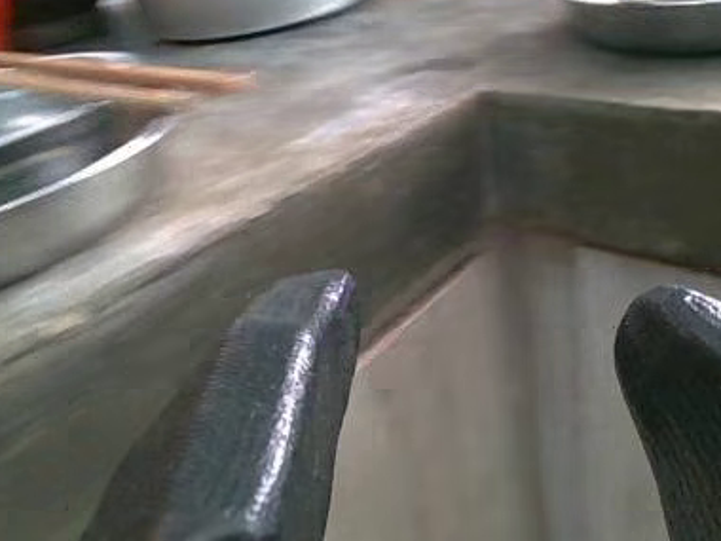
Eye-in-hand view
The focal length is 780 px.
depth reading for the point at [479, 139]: 0.383 m
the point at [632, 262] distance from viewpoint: 0.370 m
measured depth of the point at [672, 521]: 0.082 m
